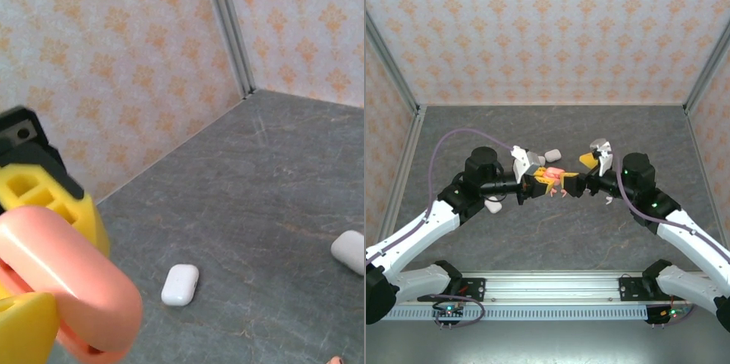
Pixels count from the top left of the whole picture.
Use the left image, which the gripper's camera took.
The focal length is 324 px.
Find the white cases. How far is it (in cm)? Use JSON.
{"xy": [180, 284], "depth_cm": 43.1}
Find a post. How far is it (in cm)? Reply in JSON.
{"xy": [233, 39], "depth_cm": 81.9}
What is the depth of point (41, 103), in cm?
63.9
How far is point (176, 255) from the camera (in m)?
0.500
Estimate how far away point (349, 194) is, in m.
0.475
